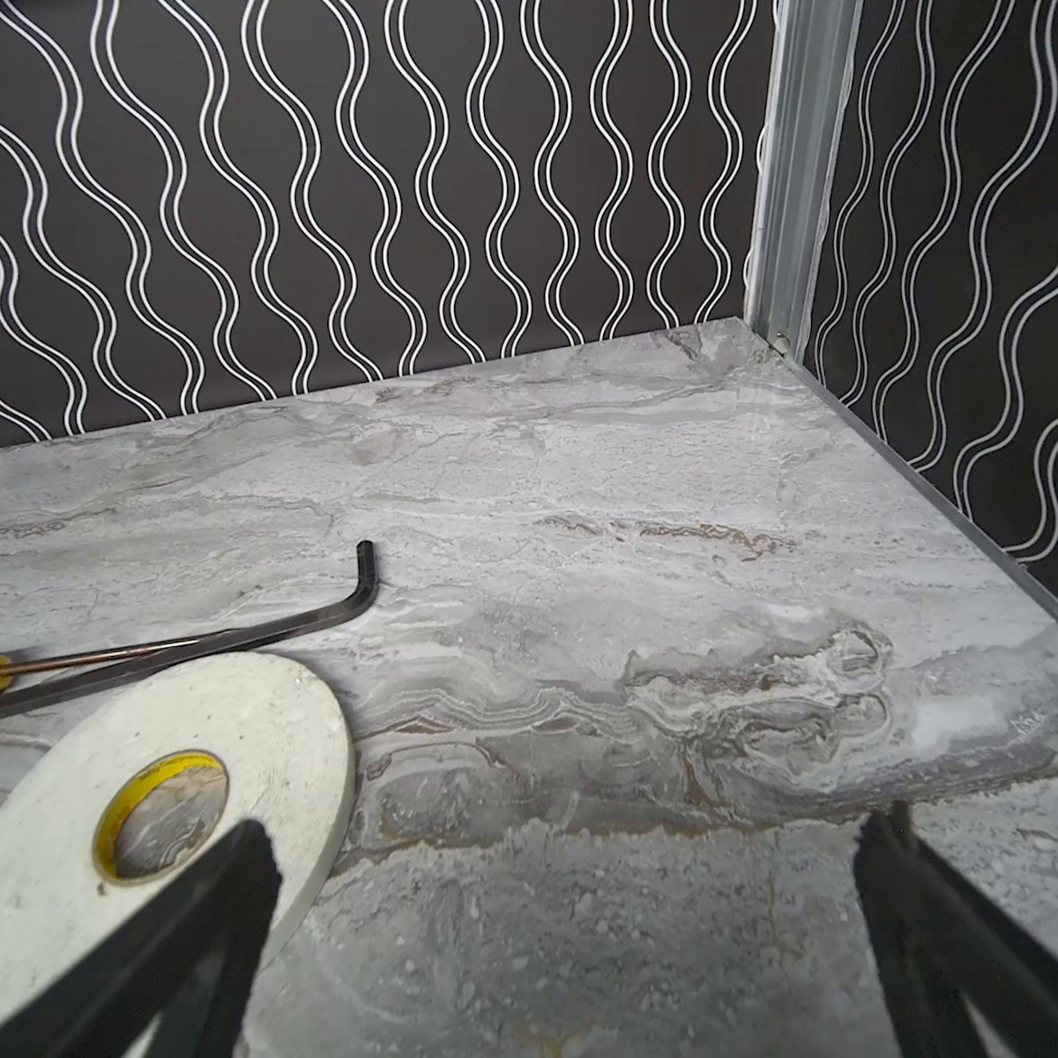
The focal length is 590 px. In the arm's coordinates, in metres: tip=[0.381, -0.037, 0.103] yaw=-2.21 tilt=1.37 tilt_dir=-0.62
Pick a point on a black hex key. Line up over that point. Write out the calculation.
Black hex key: at (261, 633)
Spot straight below the gripper: (587, 1029)
Offset right in the picture ≈ -0.135 m
Offset up in the picture ≈ 0.128 m
Picture right, in the arm's axes = (cos(yaw), sin(yaw)) = (cos(-2.21), sin(-2.21)) = (-0.597, -0.803)
Picture up, in the arm's axes = (-sin(yaw), cos(yaw)) = (0.803, -0.597)
Move = offset right * picture right + offset up * picture up = -0.135 * (-0.597, -0.803) + 0.128 * (0.803, -0.597) = (0.183, 0.032) m
Goal = tip + move = (0.381, -0.037) + (0.183, 0.032) = (0.564, -0.005) m
Length of the move = sqrt(0.183^2 + 0.032^2) = 0.186 m
Already lined up (within 0.02 m)? 0.186 >= 0.02, so no
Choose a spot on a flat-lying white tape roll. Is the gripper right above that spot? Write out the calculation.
Flat-lying white tape roll: at (51, 852)
Spot straight below the gripper: (587, 1029)
Offset right in the picture ≈ -0.169 m
Offset up in the picture ≈ 0.044 m
Picture right, in the arm's axes = (cos(yaw), sin(yaw)) = (cos(-2.21), sin(-2.21)) = (-0.597, -0.803)
Picture up, in the arm's axes = (-sin(yaw), cos(yaw)) = (0.803, -0.597)
Move = offset right * picture right + offset up * picture up = -0.169 * (-0.597, -0.803) + 0.044 * (0.803, -0.597) = (0.136, 0.109) m
Goal = tip + move = (0.381, -0.037) + (0.136, 0.109) = (0.517, 0.072) m
Length of the move = sqrt(0.136^2 + 0.109^2) = 0.174 m
Lined up (within 0.02 m)? 0.174 >= 0.02, so no
